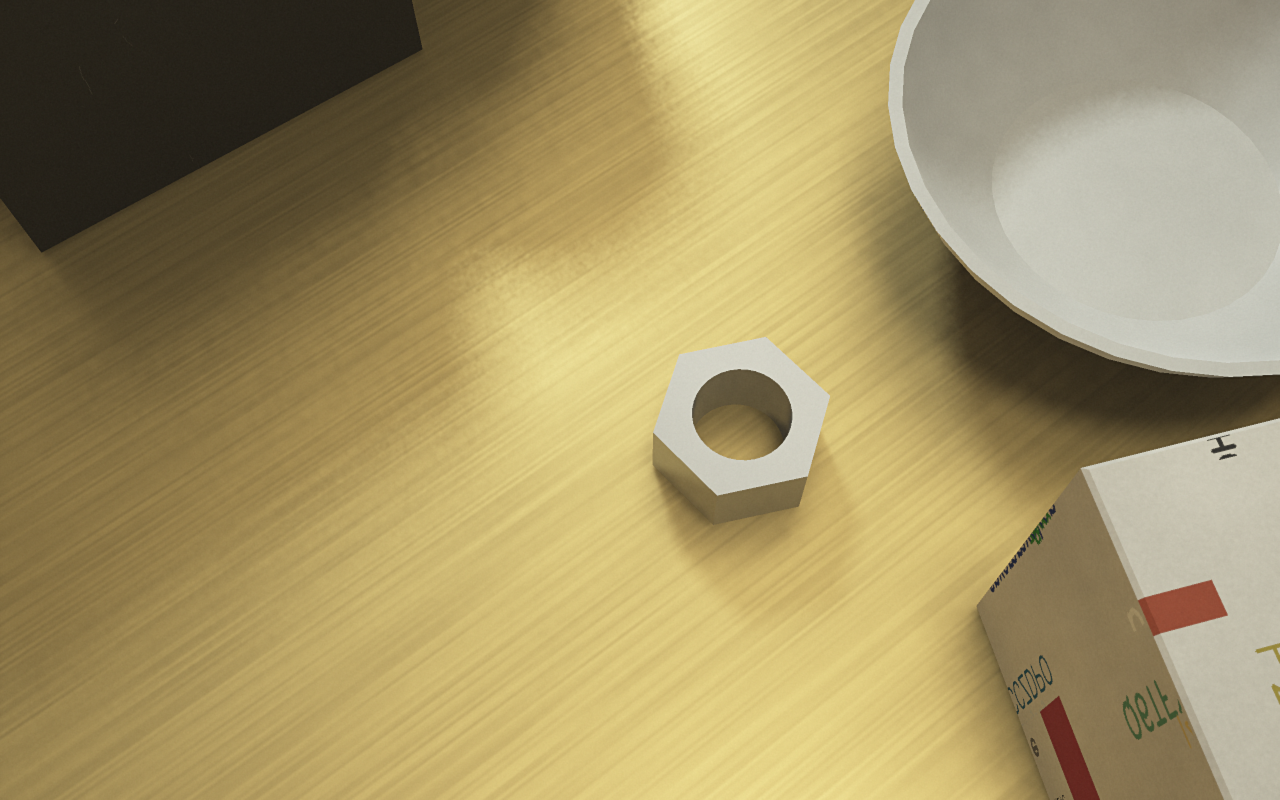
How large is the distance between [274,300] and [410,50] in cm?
7.4

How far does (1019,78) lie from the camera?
323mm

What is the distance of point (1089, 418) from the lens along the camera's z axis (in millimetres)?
293

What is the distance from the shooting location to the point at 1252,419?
11.54 inches

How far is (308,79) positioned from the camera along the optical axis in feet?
1.05

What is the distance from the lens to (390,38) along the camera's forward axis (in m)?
0.33

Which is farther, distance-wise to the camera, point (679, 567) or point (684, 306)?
point (684, 306)

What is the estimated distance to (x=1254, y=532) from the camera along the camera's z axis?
20.4 cm

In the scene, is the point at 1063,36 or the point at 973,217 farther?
the point at 1063,36

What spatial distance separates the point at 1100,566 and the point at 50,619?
0.20 m

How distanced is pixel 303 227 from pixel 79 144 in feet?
0.17

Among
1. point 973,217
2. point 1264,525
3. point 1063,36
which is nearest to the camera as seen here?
point 1264,525

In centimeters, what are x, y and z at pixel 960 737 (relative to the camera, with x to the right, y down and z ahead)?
(6.2, 6.6, 26.4)

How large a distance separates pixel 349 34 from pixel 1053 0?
0.17m

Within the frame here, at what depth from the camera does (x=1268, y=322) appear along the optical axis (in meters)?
0.29

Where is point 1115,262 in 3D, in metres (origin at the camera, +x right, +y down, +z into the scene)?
(0.107, -0.031, 0.305)

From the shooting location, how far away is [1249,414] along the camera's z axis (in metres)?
0.29
